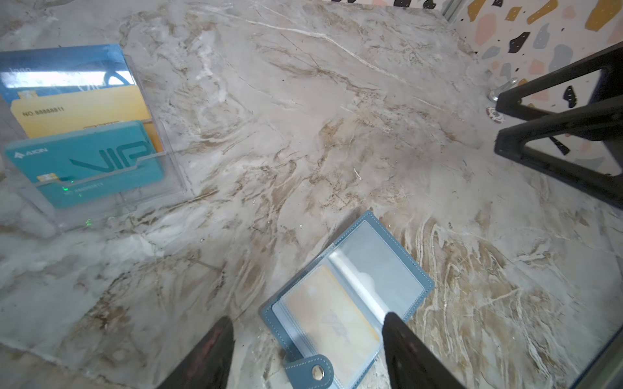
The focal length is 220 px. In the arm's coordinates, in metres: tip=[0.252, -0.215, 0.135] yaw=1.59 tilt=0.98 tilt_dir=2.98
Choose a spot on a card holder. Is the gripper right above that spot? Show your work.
Card holder: pixel (364, 280)
Going straight down, the gripper lands at: (274, 326)
Offset right in the picture ≈ 0.090 m
Offset up in the picture ≈ 0.039 m
Picture right, in the arm's axes = (cos(yaw), sin(yaw)) = (cos(1.59), sin(1.59)) = (-0.019, 1.000)
Picture up, in the arm's axes = (-sin(yaw), cos(yaw)) = (-1.000, -0.019)
Move = offset right × picture right + offset up × picture up = 0.090 × (-0.019, 1.000) + 0.039 × (-1.000, -0.019) = (-0.041, 0.089) m
Goal = tip + move = (0.252, -0.215) + (-0.041, 0.089) = (0.211, -0.126) m
Distance to move = √((-0.041)² + 0.089²) = 0.098 m
Lined up (within 0.02 m)? 0.098 ≥ 0.02, so no
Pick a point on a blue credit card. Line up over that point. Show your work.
Blue credit card: pixel (81, 165)
Going straight down, the gripper lands at: (274, 326)
Offset right in the picture ≈ -0.168 m
Offset up in the picture ≈ 0.108 m
Picture right, in the arm's axes = (cos(yaw), sin(yaw)) = (cos(1.59), sin(1.59)) = (-0.019, 1.000)
Picture up, in the arm's axes = (-sin(yaw), cos(yaw)) = (-1.000, -0.019)
Move = offset right × picture right + offset up × picture up = -0.168 × (-0.019, 1.000) + 0.108 × (-1.000, -0.019) = (-0.105, -0.170) m
Goal = tip + move = (0.252, -0.215) + (-0.105, -0.170) = (0.147, -0.385) m
Distance to move = √((-0.105)² + (-0.170)²) = 0.200 m
Lined up before the move (within 0.02 m)? 0.200 ≥ 0.02, so no
